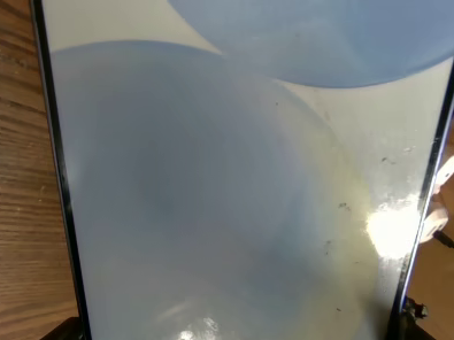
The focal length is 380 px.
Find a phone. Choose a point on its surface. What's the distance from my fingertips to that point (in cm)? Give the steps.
Where the fingertips would meet: at (219, 339), depth ≈ 9.5 cm
Phone: at (251, 114), depth ≈ 7.1 cm
Forward = object depth - fingertip depth = 7.1 - 9.5 = -2.4 cm
Right of the fingertips ≈ 0.6 cm
Down from the fingertips ≈ -5.1 cm
Total distance = √(forward² + right² + down²) = √((-2.4)² + 0.6² + (-5.1)²) = 5.7 cm
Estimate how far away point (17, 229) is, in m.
0.170
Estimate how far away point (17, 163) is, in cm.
14.9
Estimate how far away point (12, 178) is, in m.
0.152
